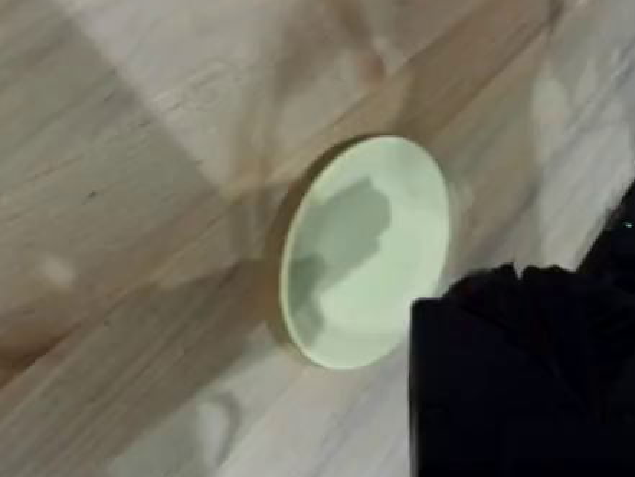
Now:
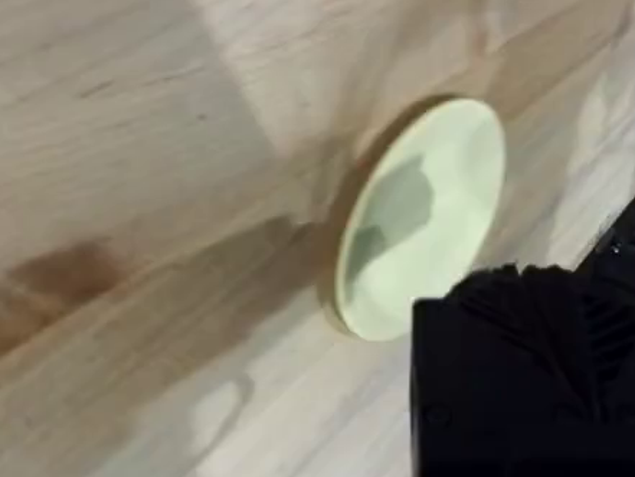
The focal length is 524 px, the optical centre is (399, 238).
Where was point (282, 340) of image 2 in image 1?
[243, 373]
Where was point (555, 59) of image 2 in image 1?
[478, 61]
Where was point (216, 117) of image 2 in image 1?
[107, 192]
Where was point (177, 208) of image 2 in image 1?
[92, 274]
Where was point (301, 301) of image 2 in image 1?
[254, 337]
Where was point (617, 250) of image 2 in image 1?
[629, 224]
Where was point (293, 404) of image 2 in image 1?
[275, 430]
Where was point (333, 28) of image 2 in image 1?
[204, 92]
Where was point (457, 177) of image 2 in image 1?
[393, 193]
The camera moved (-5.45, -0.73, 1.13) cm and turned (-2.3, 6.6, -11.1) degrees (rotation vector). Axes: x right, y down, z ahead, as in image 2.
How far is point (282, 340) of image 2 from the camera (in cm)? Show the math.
In image 1: (243, 373)
Lens distortion: small
Corrected for the turn = (243, 373) rotated by (2.3, -6.6, 11.1) degrees = (154, 317)
Disparity in x = 154 - 282 = -128 px
Pixels from centre = 154 - 399 = -245 px
Depth = (focal length * move right - pixels from centre * move ahead) / disparity = (524 * (-5.45) - (-245) * 1.13) / (-128) = (-2855.8 - (-276.85)) / (-128) = -2578.95 / (-128) = 20.1 cm
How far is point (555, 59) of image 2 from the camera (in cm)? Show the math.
In image 1: (478, 61)
Lens distortion: small
Corrected for the turn = (478, 61) rotated by (2.3, -6.6, 11.1) degrees = (453, 53)
Disparity in x = 453 - 555 = -102 px
Pixels from centre = 453 - 399 = 54 px
Depth = (focal length * move right - pixels from centre * move ahead) / disparity = (524 * (-5.45) - 54 * 1.13) / (-102) = (-2855.8 - 61.02) / (-102) = -2916.82 / (-102) = 28.6 cm
